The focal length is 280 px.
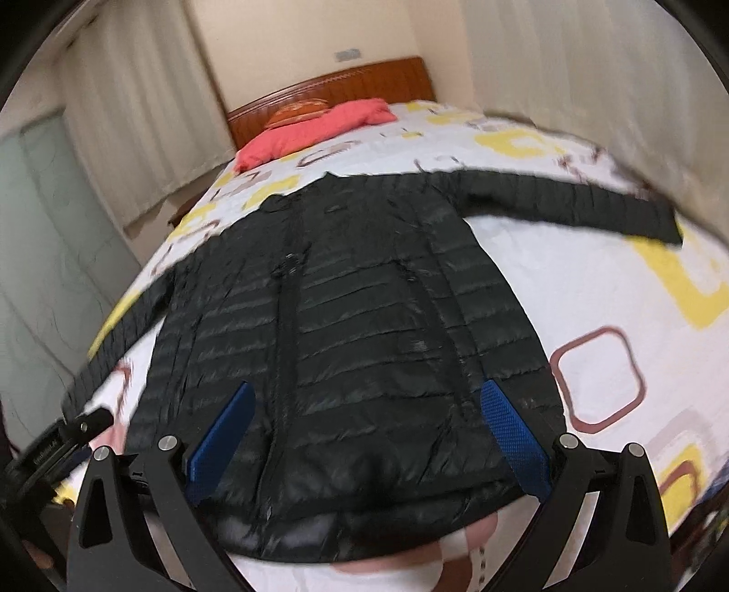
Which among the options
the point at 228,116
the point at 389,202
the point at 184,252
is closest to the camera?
the point at 389,202

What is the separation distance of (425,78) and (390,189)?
159.9 cm

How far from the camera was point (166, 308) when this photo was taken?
0.430 meters

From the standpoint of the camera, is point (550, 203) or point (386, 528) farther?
point (550, 203)

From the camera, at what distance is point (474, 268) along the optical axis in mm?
298

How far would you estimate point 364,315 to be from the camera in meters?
0.286

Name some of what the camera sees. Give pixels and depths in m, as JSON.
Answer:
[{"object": "jacket", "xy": [355, 319], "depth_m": 0.284}, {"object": "wooden headboard", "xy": [337, 87], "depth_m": 1.384}]

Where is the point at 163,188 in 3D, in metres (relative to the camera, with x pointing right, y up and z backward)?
(-1.508, 0.878, -1.526)

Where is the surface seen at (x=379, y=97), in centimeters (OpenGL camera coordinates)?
(7.8, 135.6, -143.9)

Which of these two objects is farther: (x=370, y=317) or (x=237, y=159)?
(x=237, y=159)

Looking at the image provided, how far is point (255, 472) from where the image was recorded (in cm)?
18.6

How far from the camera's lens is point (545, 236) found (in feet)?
1.082

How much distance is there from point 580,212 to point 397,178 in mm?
340

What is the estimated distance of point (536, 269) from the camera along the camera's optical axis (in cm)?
29.5

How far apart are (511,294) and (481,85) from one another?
105.5 cm

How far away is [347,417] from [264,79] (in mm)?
2046

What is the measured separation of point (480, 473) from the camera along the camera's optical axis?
0.151m

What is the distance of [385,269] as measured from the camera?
33.1 cm
